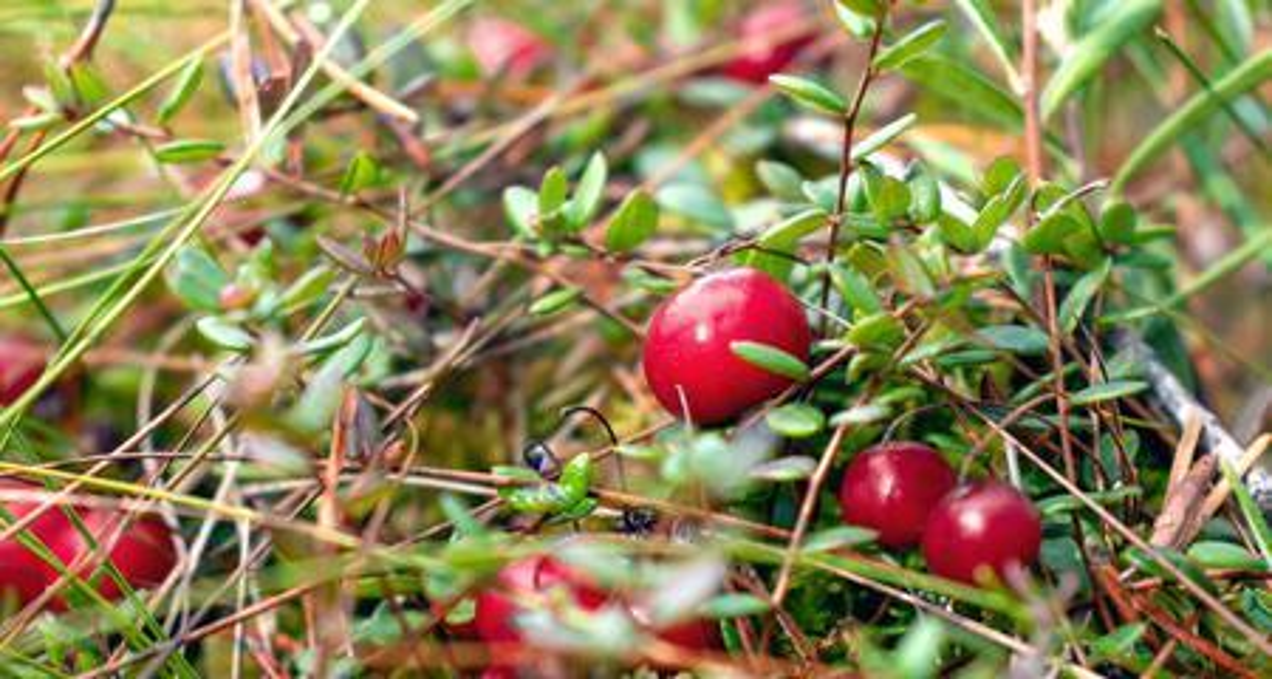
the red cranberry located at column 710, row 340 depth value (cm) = 19.4
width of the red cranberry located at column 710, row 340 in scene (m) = 0.014
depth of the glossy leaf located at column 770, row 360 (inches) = 7.5
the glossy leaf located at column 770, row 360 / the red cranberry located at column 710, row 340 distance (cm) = 0.7
